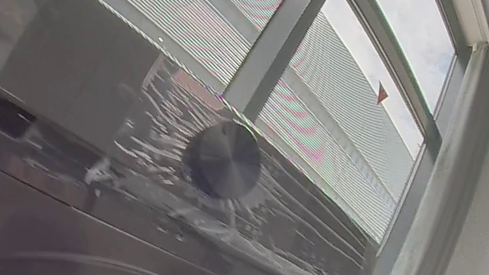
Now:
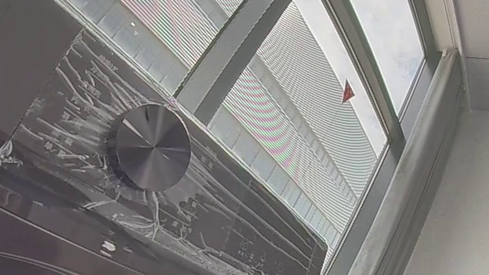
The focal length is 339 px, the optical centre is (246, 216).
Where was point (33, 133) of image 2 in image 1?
[127, 150]
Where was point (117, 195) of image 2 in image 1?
[199, 204]
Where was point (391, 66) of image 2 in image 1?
[421, 64]
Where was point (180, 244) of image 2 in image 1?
[253, 247]
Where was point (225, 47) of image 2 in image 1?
[260, 58]
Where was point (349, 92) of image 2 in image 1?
[382, 94]
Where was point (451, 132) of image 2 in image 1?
[486, 127]
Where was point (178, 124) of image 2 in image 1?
[249, 137]
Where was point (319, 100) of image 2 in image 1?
[352, 104]
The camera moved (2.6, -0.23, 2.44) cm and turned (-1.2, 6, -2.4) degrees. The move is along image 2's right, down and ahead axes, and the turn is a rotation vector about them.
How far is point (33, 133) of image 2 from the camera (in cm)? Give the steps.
In image 1: (127, 150)
Lens distortion: too large to triangulate
Depth by eye ~ 17.0 cm
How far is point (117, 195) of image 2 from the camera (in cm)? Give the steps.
In image 1: (199, 204)
Lens distortion: too large to triangulate
Depth by eye ~ 21.5 cm
